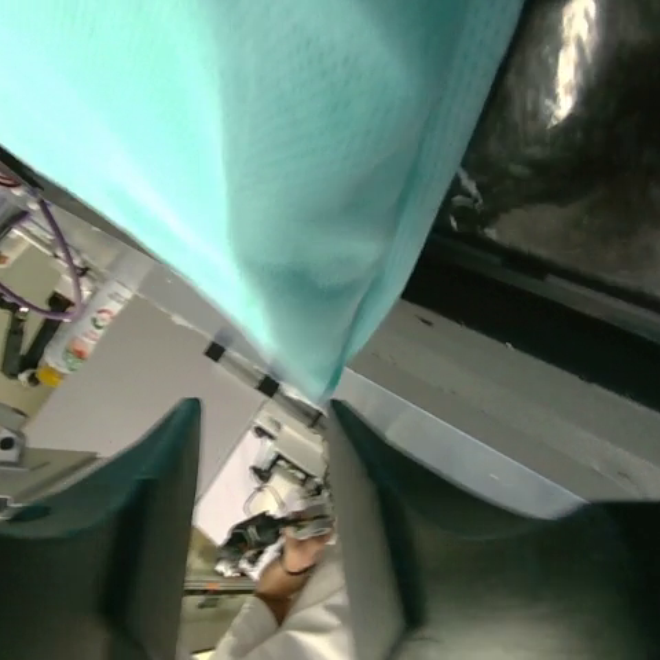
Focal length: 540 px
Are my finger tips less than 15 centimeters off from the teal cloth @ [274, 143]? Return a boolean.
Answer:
true
